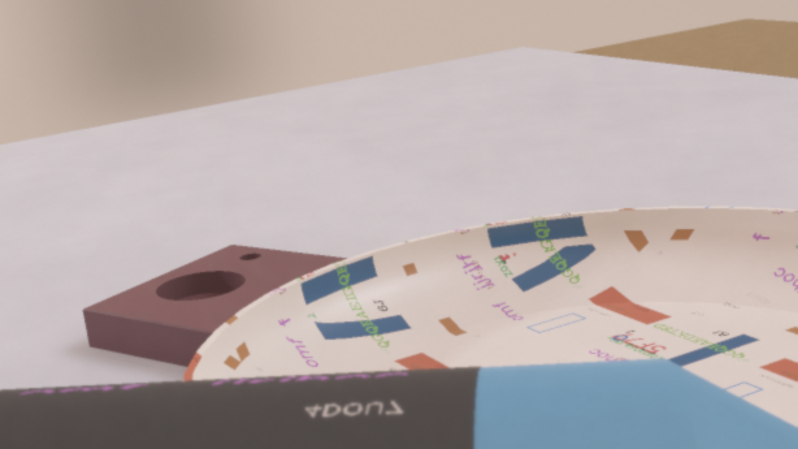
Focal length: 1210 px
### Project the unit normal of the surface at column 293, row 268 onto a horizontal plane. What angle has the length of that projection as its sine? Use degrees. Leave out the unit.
0

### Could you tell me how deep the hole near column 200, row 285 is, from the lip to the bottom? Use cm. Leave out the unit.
0.6

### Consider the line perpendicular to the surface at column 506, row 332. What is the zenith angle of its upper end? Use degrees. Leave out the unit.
0

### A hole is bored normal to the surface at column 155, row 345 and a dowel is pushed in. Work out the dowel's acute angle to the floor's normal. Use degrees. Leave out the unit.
90

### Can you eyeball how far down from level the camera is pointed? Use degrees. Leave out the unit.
16

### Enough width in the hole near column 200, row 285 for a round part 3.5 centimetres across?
no

